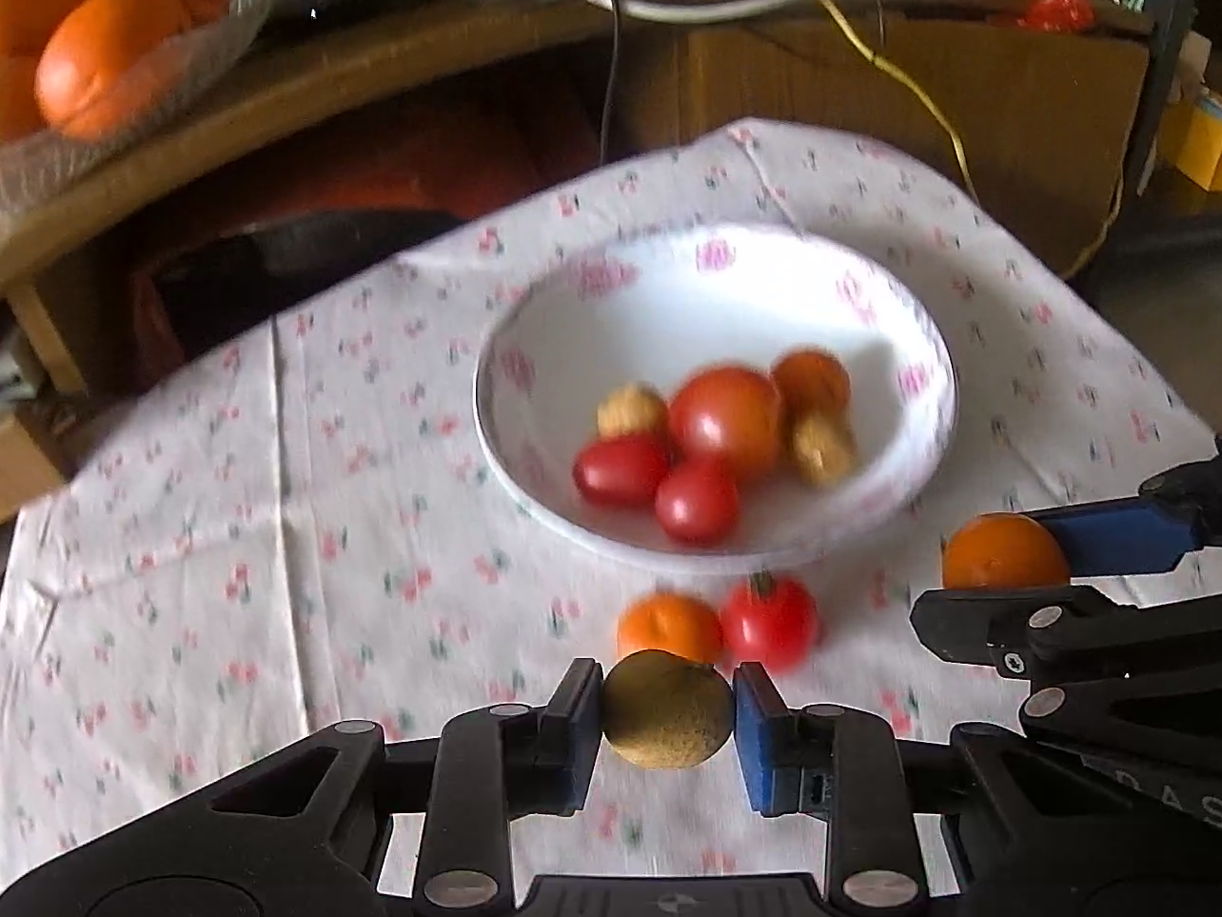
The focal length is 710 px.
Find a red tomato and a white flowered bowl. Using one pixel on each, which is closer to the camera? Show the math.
Red tomato: pixel (769, 620), depth ≈ 20.1 cm
White flowered bowl: pixel (896, 328), depth ≈ 27.8 cm
Compare the depths: 20.1 < 27.8
Closer to the camera: red tomato
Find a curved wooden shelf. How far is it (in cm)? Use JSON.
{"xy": [390, 70], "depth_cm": 27.1}
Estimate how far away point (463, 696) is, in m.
0.22
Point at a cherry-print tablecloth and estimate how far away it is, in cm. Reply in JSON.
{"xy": [230, 481], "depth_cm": 28.0}
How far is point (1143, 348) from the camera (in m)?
0.70
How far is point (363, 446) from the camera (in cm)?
28.8
